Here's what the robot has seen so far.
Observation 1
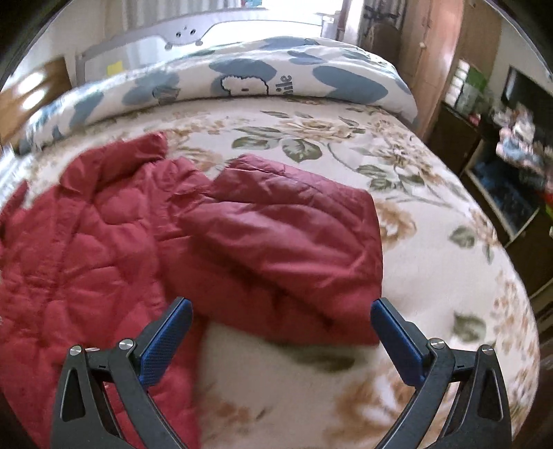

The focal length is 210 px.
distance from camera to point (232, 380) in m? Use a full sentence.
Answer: Looking through the camera, point (232, 380) is about 0.150 m away.
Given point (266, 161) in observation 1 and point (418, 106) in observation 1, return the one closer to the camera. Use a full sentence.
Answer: Comparing point (266, 161) in observation 1 and point (418, 106) in observation 1, the smaller distance from the camera belongs to point (266, 161) in observation 1.
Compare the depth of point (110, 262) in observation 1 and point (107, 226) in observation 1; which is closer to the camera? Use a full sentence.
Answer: Between point (107, 226) in observation 1 and point (110, 262) in observation 1, the nearer to the camera turns out to be point (110, 262) in observation 1.
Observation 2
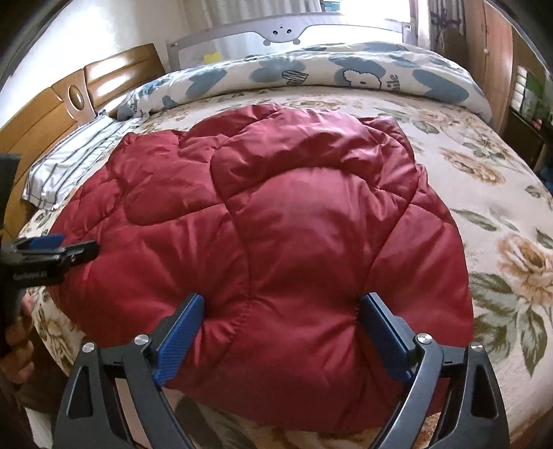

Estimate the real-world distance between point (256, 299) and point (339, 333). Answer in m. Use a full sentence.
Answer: The real-world distance between point (256, 299) and point (339, 333) is approximately 0.044 m.
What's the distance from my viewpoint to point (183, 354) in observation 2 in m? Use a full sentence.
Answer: The camera sees point (183, 354) in observation 2 at a depth of 0.078 m.
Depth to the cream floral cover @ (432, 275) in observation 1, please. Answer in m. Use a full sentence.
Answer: The camera is separated from the cream floral cover @ (432, 275) in observation 1 by 0.221 m.
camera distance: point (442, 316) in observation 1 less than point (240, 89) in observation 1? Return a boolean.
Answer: true
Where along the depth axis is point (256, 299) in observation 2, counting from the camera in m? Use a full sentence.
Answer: The distance between the lens and point (256, 299) in observation 2 is 0.103 m.
